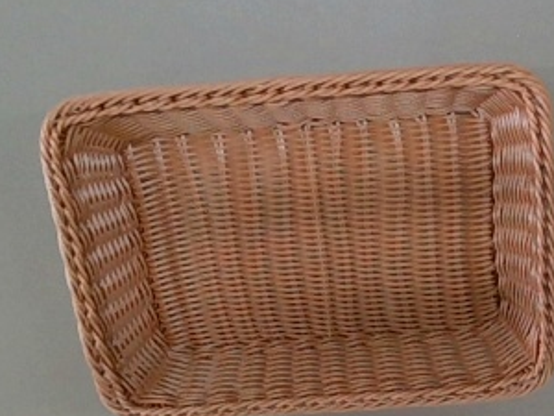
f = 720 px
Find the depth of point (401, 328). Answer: Roughly 562mm.
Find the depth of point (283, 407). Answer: Roughly 530mm.
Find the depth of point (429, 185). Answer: Roughly 531mm.
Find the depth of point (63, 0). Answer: Roughly 543mm.
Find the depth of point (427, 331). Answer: Roughly 558mm.
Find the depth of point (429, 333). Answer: Roughly 556mm.
